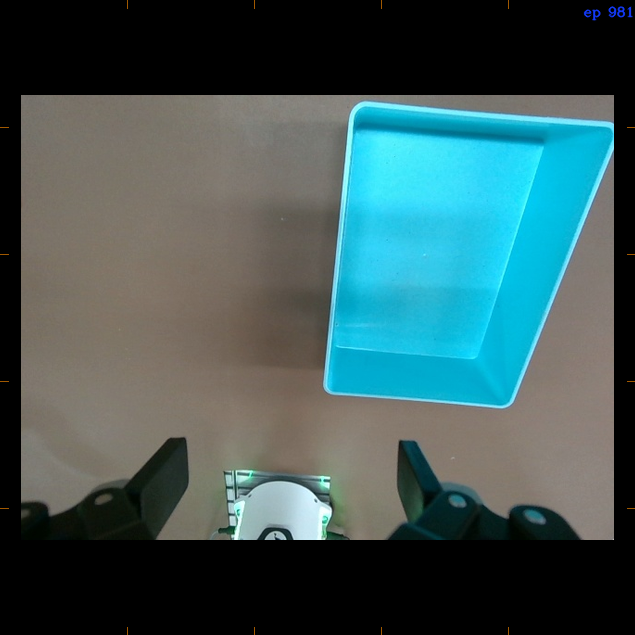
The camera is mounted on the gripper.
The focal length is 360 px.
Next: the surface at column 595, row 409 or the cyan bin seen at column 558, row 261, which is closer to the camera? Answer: the cyan bin seen at column 558, row 261
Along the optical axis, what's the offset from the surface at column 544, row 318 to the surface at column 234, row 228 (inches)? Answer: approximately 2.8 inches
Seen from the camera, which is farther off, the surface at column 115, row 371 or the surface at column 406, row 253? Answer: the surface at column 115, row 371
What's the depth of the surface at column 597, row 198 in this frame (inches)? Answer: approximately 17.0 inches
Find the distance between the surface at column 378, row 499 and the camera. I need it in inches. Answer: approximately 26.6 inches
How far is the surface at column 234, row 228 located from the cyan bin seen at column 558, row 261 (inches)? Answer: approximately 14.9 inches
